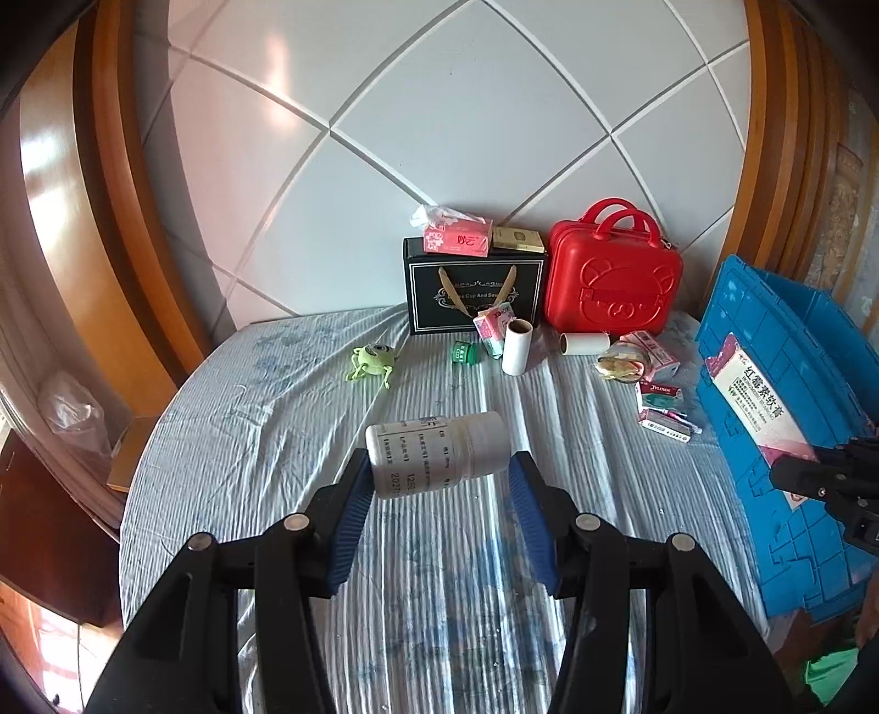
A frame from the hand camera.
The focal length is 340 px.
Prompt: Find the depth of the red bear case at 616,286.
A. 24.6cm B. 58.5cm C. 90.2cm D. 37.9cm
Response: B

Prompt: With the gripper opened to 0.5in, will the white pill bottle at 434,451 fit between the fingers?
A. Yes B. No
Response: B

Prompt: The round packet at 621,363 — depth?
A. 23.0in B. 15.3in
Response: A

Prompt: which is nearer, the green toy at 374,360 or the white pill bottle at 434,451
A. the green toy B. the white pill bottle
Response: B

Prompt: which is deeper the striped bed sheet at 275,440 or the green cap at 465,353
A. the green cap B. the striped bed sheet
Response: A

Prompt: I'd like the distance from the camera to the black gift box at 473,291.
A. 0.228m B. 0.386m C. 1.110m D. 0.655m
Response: D

